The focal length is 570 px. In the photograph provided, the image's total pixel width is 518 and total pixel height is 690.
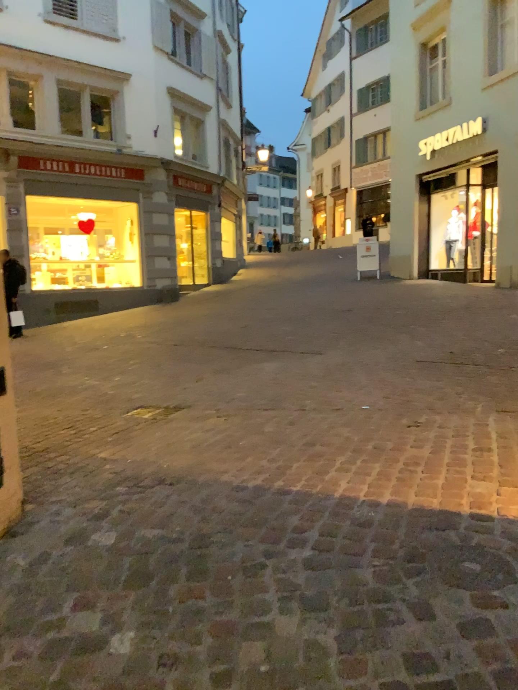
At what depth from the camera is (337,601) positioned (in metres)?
1.90

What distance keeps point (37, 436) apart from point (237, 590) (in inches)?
104

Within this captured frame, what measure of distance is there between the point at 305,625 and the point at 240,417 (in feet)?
8.42

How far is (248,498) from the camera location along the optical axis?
277 cm

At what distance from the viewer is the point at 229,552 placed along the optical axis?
2.26m

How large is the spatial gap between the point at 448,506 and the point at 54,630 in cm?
165

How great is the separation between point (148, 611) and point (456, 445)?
2.07 metres

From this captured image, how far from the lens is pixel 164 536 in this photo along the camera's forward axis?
242cm

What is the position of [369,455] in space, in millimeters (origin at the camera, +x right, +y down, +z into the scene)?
(632, 669, 3240)

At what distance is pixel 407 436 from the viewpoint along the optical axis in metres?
3.53

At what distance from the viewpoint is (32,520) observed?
105 inches

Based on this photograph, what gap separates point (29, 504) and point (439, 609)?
6.52ft

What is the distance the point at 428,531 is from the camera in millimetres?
2299

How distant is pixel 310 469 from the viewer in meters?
3.08

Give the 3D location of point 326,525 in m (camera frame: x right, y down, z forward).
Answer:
(0.29, 0.79, 2.41)

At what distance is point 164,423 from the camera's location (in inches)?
170

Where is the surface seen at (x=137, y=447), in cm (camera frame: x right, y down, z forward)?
(-79, 72, 374)
